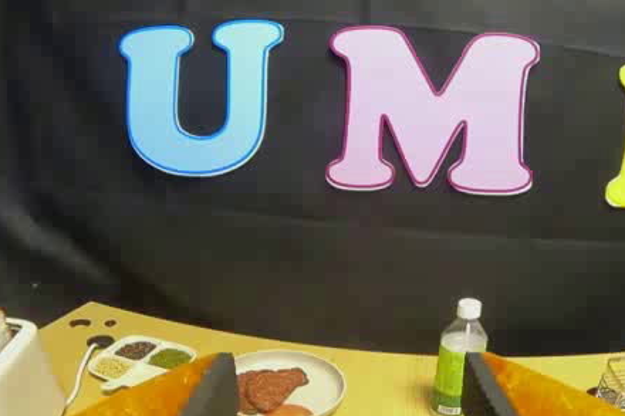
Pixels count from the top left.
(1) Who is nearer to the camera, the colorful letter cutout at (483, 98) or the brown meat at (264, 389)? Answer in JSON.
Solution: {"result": "brown meat"}
